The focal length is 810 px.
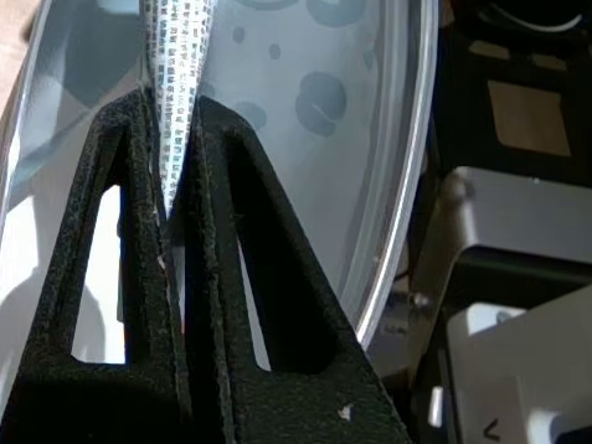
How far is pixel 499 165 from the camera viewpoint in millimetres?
549

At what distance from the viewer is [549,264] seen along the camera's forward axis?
526 mm

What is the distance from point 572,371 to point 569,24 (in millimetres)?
289

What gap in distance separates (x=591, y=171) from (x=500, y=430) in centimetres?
20.8

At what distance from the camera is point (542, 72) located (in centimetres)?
60.9

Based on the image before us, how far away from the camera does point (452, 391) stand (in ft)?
1.605

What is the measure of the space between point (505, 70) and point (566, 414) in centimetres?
25.9

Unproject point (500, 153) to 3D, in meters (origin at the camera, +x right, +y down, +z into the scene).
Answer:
(0.125, -0.045, 0.555)

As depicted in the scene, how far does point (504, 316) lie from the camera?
502 millimetres

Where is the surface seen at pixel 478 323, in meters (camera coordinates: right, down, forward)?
(0.096, 0.055, 0.489)

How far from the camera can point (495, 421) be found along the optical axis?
1.490 feet

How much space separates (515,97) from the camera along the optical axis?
59.0cm

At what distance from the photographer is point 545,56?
2.013 feet

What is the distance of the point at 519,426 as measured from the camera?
439mm

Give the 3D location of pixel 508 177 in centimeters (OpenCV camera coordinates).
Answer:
(12.5, -2.9, 53.7)
